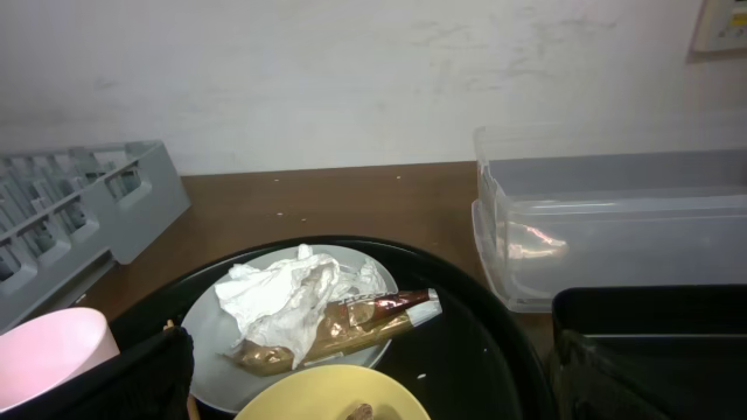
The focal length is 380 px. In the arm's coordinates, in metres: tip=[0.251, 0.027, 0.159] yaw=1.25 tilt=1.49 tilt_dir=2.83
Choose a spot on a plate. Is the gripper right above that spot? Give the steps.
Plate: at (210, 362)
Going straight down, the gripper lands: below the picture
Gap right in the picture ≈ -0.147 m
Gap up in the picture ≈ 0.135 m
Picture right, in the arm's axes = (cos(yaw), sin(yaw)) = (cos(1.25), sin(1.25)) = (0.315, 0.949)
Picture up, in the arm's axes = (-sin(yaw), cos(yaw)) = (-0.949, 0.315)
Move = gap right × picture right + gap up × picture up = -0.147 × (0.315, 0.949) + 0.135 × (-0.949, 0.315) = (-0.174, -0.097) m
New position = tip + move = (0.251, 0.027) + (-0.174, -0.097) = (0.077, -0.070) m
Distance to move = √((-0.174)² + (-0.097)²) = 0.199 m
Lined up (within 0.02 m)? 0.199 ≥ 0.02, so no
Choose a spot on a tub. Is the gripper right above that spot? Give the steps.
Tub: at (618, 222)
Going straight down, the gripper lands: below the picture
Gap right in the picture ≈ 0.168 m
Gap up in the picture ≈ 0.166 m
Picture right, in the arm's axes = (cos(yaw), sin(yaw)) = (cos(1.25), sin(1.25)) = (0.315, 0.949)
Picture up, in the arm's axes = (-sin(yaw), cos(yaw)) = (-0.949, 0.315)
Move = gap right × picture right + gap up × picture up = 0.168 × (0.315, 0.949) + 0.166 × (-0.949, 0.315) = (-0.105, 0.212) m
New position = tip + move = (0.251, 0.027) + (-0.105, 0.212) = (0.146, 0.239) m
Distance to move = √((-0.105)² + 0.212²) = 0.237 m
Lined up (within 0.02 m)? 0.237 ≥ 0.02, so no
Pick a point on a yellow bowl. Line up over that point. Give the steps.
Yellow bowl: at (339, 396)
Going straight down, the gripper lands: below the picture
Gap right in the picture ≈ -0.034 m
Gap up in the picture ≈ 0.076 m
Picture right, in the arm's axes = (cos(yaw), sin(yaw)) = (cos(1.25), sin(1.25)) = (0.315, 0.949)
Picture up, in the arm's axes = (-sin(yaw), cos(yaw)) = (-0.949, 0.315)
Move = gap right × picture right + gap up × picture up = -0.034 × (0.315, 0.949) + 0.076 × (-0.949, 0.315) = (-0.083, -0.008) m
New position = tip + move = (0.251, 0.027) + (-0.083, -0.008) = (0.168, 0.019) m
Distance to move = √((-0.083)² + (-0.008)²) = 0.083 m
Lined up already (within 0.02 m)? 0.083 ≥ 0.02, so no
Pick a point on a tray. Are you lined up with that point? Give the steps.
Tray: at (654, 315)
Going straight down, the gripper lands: below the picture
Gap right in the picture ≈ 0.193 m
Gap up in the picture ≈ 0.139 m
Picture right, in the arm's axes = (cos(yaw), sin(yaw)) = (cos(1.25), sin(1.25)) = (0.315, 0.949)
Picture up, in the arm's axes = (-sin(yaw), cos(yaw)) = (-0.949, 0.315)
Move = gap right × picture right + gap up × picture up = 0.193 × (0.315, 0.949) + 0.139 × (-0.949, 0.315) = (-0.071, 0.227) m
New position = tip + move = (0.251, 0.027) + (-0.071, 0.227) = (0.180, 0.254) m
Distance to move = √((-0.071)² + 0.227²) = 0.238 m
Lined up (within 0.02 m)? 0.238 ≥ 0.02, so no
